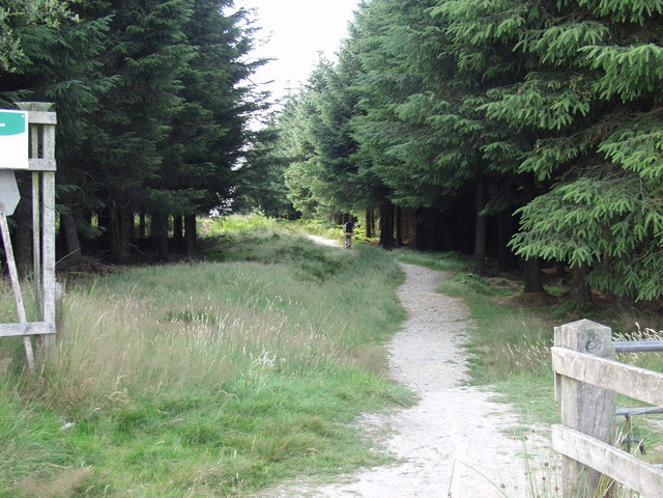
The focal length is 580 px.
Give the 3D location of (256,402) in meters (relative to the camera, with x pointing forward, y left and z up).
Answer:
(5.71, 0.74, -1.51)

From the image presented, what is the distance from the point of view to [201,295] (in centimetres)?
1117

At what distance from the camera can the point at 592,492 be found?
10.6 ft

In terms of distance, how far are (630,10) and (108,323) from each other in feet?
30.9

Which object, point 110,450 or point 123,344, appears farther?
point 123,344

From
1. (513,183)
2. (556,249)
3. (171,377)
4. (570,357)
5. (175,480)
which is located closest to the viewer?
(570,357)

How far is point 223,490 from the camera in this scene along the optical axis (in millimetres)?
4203

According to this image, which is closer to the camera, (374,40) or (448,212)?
(374,40)

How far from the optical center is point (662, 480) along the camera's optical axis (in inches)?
103

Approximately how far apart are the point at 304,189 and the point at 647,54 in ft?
142

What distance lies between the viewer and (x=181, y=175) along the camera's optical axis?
18906mm

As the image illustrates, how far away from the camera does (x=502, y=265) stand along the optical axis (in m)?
23.5

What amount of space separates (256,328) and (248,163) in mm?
16170

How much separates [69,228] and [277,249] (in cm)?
1070

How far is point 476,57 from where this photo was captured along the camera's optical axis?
11.9 m

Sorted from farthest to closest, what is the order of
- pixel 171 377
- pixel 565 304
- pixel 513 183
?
pixel 513 183
pixel 565 304
pixel 171 377

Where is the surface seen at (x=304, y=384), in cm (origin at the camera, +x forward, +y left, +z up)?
(669, 32, -157)

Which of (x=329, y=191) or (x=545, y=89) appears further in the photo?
(x=329, y=191)

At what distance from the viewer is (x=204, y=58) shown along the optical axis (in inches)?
778

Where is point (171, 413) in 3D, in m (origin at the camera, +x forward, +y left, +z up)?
(5.20, 1.44, -1.48)

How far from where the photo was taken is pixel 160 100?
572 inches

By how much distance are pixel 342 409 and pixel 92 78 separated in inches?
411

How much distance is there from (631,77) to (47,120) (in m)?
8.14
